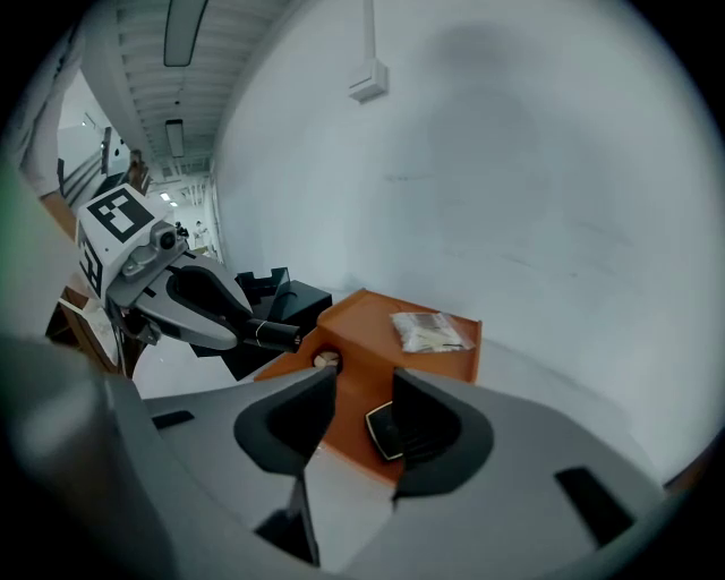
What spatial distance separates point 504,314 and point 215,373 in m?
0.553

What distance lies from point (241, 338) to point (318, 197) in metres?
0.515

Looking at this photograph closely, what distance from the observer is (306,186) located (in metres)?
0.543

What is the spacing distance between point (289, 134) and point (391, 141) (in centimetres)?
50.0

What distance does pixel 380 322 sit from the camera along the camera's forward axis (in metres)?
0.281

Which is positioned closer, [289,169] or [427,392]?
[427,392]

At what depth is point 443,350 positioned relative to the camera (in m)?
0.207

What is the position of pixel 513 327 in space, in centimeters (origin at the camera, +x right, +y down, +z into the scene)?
(29.2, 7.8, 26.9)

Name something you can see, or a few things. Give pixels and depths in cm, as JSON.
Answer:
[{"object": "compact", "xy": [384, 432], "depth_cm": 16.0}]

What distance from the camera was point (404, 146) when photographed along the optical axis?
29.6 cm

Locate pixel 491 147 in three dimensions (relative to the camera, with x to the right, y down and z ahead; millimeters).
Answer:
(214, -236, 201)

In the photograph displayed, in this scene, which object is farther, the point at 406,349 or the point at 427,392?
the point at 406,349

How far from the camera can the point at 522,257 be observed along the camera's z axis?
23.0 cm

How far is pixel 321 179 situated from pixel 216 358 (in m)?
0.554

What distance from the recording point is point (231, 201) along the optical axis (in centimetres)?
144.0

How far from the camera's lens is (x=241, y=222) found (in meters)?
1.300

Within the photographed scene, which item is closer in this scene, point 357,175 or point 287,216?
point 357,175

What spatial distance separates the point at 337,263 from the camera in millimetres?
562
